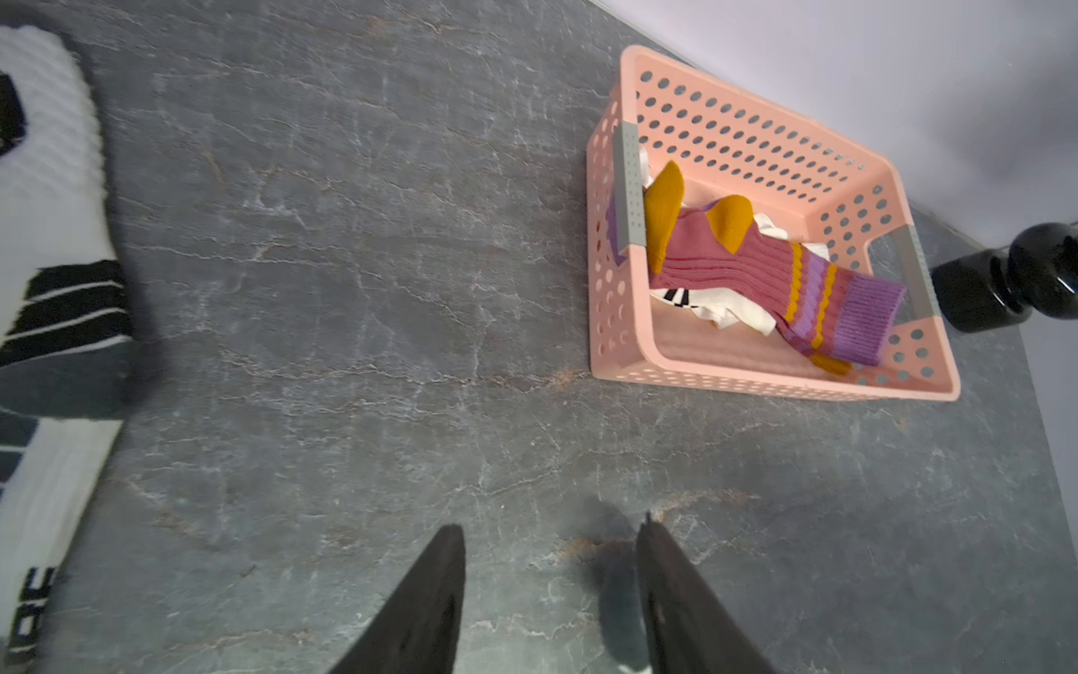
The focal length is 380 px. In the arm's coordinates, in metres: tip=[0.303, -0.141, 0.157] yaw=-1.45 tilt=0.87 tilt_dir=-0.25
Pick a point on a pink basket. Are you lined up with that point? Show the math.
Pink basket: at (747, 148)
Where the gripper would land if lowered vertically: (448, 502)
Error right in the picture ≈ 0.231 m
Error up in the picture ≈ 0.268 m
Picture right, in the arm's axes = (cos(yaw), sin(yaw)) = (cos(-1.45), sin(-1.45)) = (0.121, -0.993)
Picture up, in the arm's axes = (-sin(yaw), cos(yaw)) = (0.993, 0.121)
Move = error right * picture right + error up * picture up = 0.231 * (0.121, -0.993) + 0.268 * (0.993, 0.121) = (0.294, -0.197) m
Goal = tip + move = (0.303, -0.141) + (0.294, -0.197) = (0.597, -0.338) m
Distance to move = sqrt(0.294^2 + (-0.197)^2) = 0.354 m
Lined up (within 0.02 m)? 0.354 >= 0.02, so no
